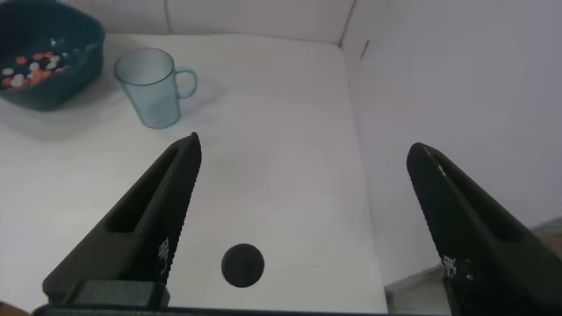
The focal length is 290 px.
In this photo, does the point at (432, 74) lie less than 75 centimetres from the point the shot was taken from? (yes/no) yes
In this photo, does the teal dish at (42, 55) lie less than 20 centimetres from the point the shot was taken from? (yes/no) no
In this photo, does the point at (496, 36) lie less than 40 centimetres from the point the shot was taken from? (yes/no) yes
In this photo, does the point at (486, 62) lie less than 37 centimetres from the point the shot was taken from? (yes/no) yes
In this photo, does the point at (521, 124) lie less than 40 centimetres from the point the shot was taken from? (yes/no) yes
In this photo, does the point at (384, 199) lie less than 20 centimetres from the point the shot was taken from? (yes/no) no
